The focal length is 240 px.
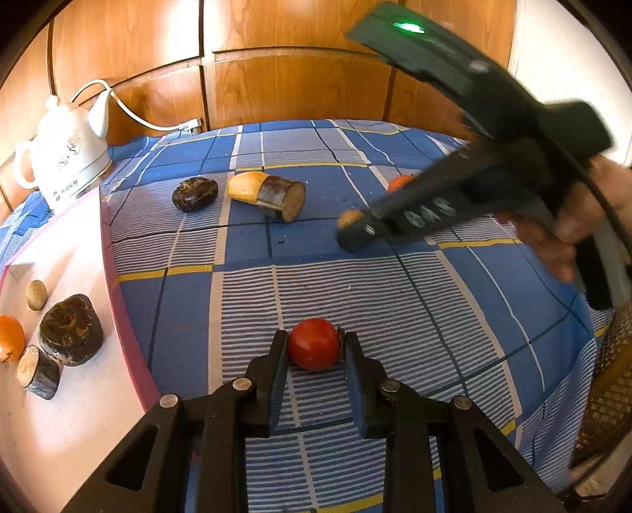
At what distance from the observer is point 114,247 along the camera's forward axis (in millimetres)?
166

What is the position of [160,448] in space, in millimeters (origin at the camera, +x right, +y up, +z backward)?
(-40, -45, -41)

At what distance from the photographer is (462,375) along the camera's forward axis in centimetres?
11.5

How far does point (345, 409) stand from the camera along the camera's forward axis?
0.343 ft

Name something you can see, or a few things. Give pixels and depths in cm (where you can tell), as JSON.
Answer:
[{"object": "red tomato", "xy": [314, 344], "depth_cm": 10.7}, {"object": "small tan fruit", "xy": [36, 294]}, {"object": "dark brown fruit", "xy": [195, 194], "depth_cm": 18.9}, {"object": "pink-rimmed white tray", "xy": [118, 300], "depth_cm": 11.7}, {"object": "white kettle", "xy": [65, 154]}]

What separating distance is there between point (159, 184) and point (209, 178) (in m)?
0.07

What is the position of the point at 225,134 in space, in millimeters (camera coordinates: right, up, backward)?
(-154, 246, -352)

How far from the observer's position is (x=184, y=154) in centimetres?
29.3

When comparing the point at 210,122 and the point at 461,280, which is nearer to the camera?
the point at 461,280

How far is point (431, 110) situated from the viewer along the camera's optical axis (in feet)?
1.46

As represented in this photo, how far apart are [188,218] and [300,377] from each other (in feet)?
0.56

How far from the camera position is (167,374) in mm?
106

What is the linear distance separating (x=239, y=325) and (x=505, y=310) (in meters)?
0.19

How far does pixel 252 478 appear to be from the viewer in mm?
79

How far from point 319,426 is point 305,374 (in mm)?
28

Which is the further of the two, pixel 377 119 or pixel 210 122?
pixel 377 119

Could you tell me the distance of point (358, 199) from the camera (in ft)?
0.76

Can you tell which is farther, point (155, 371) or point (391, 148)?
point (391, 148)
